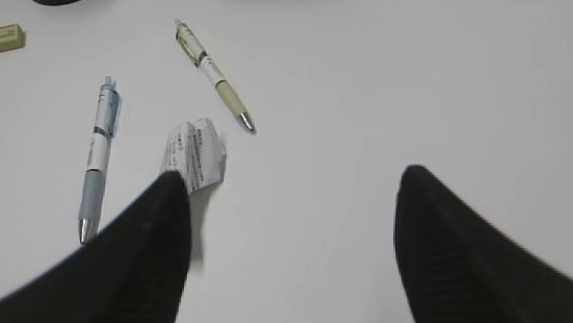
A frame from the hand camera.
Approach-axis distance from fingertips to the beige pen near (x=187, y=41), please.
roughly 13.4 inches
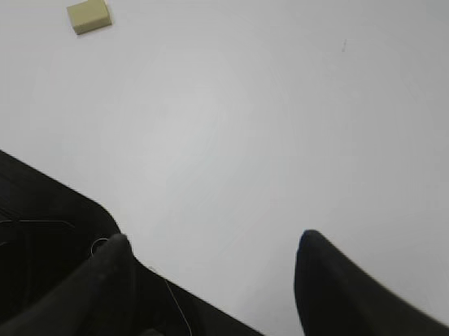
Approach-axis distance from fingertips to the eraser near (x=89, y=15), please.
roughly 10.3 inches
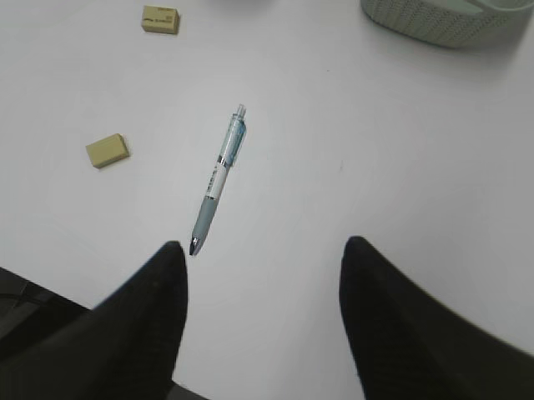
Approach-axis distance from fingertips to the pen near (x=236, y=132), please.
roughly 10.5 inches
